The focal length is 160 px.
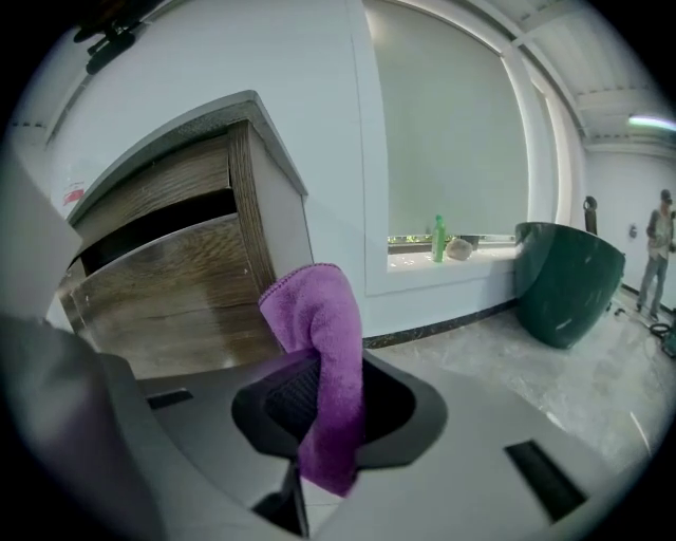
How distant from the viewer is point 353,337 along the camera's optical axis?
92 millimetres

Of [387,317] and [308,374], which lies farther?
[387,317]

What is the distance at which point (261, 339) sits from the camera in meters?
0.144

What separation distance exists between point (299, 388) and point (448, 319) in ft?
3.333

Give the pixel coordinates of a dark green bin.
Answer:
[566,280]

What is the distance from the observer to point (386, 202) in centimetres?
57.0

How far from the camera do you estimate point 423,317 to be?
2.545 feet

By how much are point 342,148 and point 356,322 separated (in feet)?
2.028

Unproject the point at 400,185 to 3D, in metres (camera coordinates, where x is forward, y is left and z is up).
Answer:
(0.702, -0.299, 0.425)

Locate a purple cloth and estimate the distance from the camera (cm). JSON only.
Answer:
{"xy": [318, 349], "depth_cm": 9.3}

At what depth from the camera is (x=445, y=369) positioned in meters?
0.619

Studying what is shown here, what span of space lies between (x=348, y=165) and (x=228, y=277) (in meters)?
0.566

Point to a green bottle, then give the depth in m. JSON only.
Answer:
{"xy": [437, 238], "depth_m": 0.724}

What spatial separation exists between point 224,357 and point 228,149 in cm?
20.0

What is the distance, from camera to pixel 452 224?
0.810 meters

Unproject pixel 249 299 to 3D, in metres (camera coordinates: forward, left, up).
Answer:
(0.131, 0.081, -0.025)

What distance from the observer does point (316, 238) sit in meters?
0.583

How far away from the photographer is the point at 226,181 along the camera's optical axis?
10.0 centimetres

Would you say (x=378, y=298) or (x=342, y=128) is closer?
(x=342, y=128)
